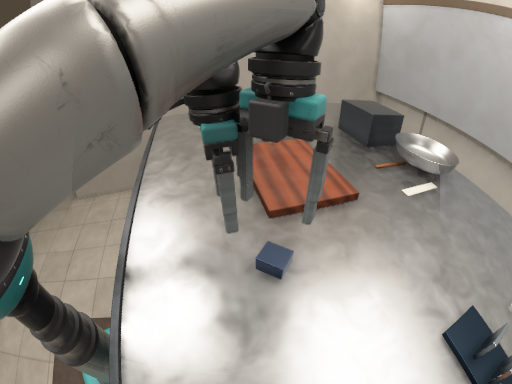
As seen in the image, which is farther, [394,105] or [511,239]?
[394,105]

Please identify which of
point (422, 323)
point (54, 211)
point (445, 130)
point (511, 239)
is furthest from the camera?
point (54, 211)

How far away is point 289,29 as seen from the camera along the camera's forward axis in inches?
5.38

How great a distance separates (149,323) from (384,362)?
1.140ft

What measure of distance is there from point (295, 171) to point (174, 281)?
0.395 m

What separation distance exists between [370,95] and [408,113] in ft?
1.598

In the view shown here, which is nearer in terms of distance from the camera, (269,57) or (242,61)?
(269,57)

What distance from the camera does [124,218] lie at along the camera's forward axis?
171.8 cm

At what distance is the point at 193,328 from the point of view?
0.290 m

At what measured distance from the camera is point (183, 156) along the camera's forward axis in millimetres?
723

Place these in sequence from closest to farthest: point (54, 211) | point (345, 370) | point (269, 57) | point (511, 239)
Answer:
point (269, 57) → point (345, 370) → point (511, 239) → point (54, 211)

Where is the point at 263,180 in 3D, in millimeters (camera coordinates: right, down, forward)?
(18, -28, 562)

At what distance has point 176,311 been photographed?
1.020ft

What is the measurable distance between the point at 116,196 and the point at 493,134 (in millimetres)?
3166

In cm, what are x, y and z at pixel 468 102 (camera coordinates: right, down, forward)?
(157.2, -66.2, 113.3)

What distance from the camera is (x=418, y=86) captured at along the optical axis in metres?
1.566

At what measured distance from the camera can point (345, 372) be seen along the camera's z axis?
23.0cm

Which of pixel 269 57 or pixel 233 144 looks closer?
pixel 269 57

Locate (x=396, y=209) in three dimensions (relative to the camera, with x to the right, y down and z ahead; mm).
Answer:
(345, 43, 503)

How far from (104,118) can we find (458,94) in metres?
2.086

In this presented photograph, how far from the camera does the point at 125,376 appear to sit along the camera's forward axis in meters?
0.214

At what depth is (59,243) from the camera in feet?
4.690

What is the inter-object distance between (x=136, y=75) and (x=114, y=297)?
37.9cm
